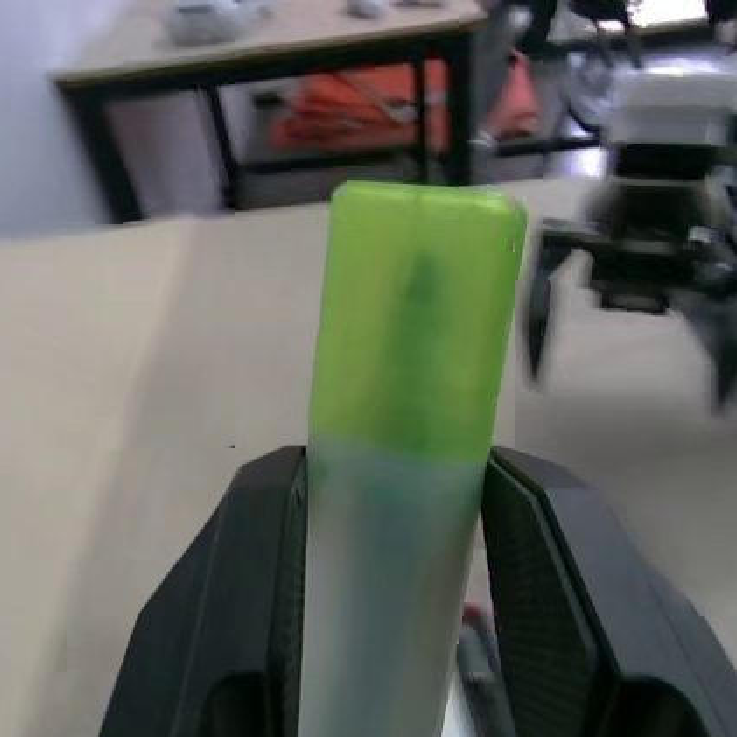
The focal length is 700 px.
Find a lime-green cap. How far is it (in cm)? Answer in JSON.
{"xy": [422, 258], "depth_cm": 8.8}
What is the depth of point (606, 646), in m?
0.059
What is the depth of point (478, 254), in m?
0.089
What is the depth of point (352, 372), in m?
0.091
